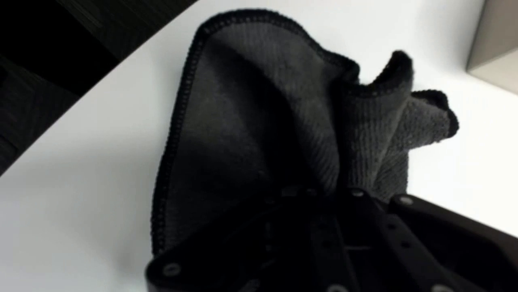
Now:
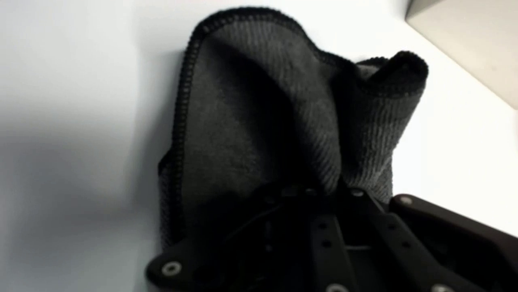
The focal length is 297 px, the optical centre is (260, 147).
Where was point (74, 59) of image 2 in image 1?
[135, 132]
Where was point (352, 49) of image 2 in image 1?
hidden
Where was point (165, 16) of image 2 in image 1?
hidden
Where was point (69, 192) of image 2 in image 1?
[129, 241]
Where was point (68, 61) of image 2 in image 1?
[130, 134]
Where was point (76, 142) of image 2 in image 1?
[135, 199]
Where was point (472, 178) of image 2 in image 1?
out of view
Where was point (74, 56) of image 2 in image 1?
[135, 129]
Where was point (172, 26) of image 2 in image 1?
hidden
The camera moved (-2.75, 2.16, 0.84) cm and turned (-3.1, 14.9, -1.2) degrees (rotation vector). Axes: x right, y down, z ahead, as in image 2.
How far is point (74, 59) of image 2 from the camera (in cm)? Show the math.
Same point in image 1: (135, 132)
Lens distortion: small
Without the rotation = (135, 132) rotated by (3.1, -14.9, 1.2) degrees = (30, 108)
Disparity in y = 108 - 59 = 49 px
Pixels from centre = 108 - 147 = -39 px
Depth = (focal length · move down - pixels from centre · move ahead) / disparity = (297 · 2.16 - (-39) · 0.84) / 49 = (641.52 - (-32.76)) / 49 = 674.28 / 49 = 13.8 cm
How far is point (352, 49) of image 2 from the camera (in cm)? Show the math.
Same point in image 1: hidden, so can't triangulate
Depth by eye ≈ 19.4 cm
